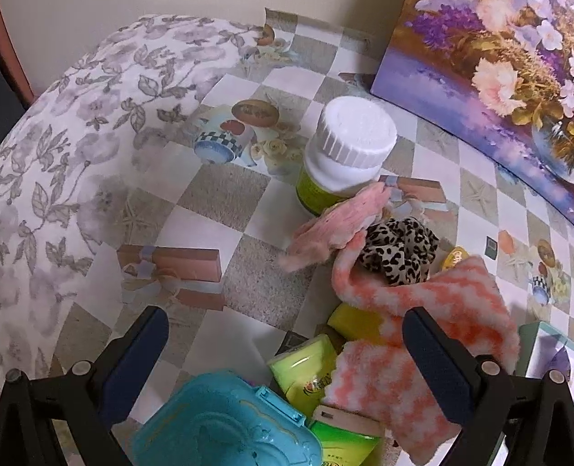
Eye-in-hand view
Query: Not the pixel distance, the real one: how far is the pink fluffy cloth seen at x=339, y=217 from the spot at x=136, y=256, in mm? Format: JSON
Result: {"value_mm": 169}
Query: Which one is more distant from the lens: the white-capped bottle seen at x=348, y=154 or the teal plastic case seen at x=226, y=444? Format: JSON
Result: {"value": "white-capped bottle"}
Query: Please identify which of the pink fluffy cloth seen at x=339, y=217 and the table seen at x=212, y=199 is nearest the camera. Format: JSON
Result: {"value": "pink fluffy cloth"}
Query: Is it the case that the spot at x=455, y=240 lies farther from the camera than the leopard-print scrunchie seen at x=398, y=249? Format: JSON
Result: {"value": true}
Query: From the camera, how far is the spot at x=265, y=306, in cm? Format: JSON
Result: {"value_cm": 21}
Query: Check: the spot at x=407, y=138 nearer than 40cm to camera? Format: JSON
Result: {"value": true}
